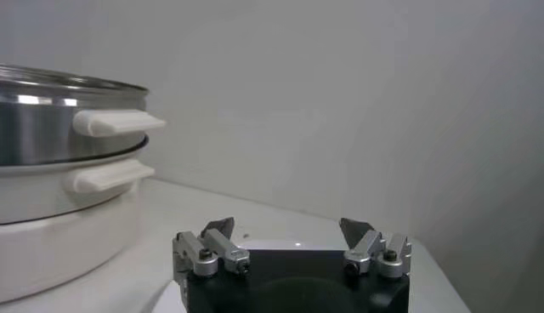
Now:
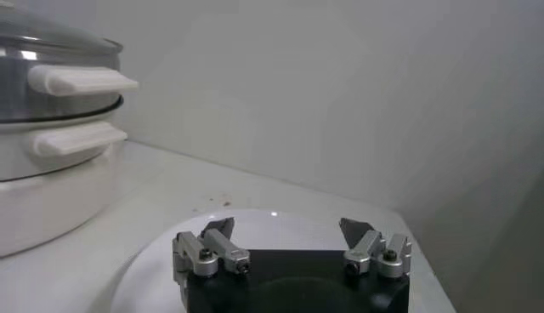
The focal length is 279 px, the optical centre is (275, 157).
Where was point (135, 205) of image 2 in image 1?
[157, 240]
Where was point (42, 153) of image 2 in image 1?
[80, 190]
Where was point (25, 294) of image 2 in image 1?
out of view
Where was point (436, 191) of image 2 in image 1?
[455, 216]
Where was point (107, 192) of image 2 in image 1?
[132, 227]
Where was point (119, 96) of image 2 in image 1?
[145, 136]
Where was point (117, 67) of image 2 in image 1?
[145, 109]
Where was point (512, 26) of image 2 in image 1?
[511, 54]
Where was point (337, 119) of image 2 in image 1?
[349, 148]
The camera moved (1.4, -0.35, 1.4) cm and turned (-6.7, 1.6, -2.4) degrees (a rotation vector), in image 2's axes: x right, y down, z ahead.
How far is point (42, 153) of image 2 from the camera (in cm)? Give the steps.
Match in image 1: (80, 190)
Lens distortion: small
Corrected for the turn = (80, 190) rotated by (6.7, -1.6, 2.4) degrees = (69, 149)
Shift in x = 69 − 42 = 27 px
Pixels from centre = 69 − 275 = -206 px
Depth = (focal length × move right − pixels from centre × move ahead) ÷ shift = (279 × 1.4 − (-206) × 1.4) ÷ 27 = (390.6 − (-288.4)) ÷ 27 = 679 ÷ 27 = 25.1 cm
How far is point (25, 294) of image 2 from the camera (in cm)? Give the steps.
Match in image 1: out of view, so can't triangulate
Estimated depth ≈ 26.0 cm
